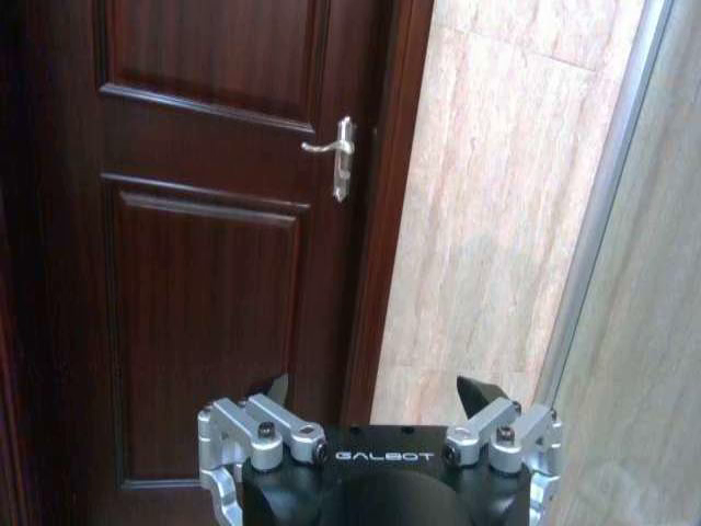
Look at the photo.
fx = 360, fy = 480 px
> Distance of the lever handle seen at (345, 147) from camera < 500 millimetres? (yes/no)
no
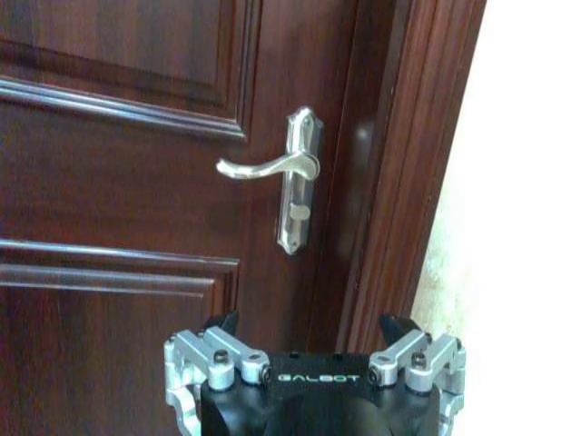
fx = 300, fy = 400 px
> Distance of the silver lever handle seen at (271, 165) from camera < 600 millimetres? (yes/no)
yes
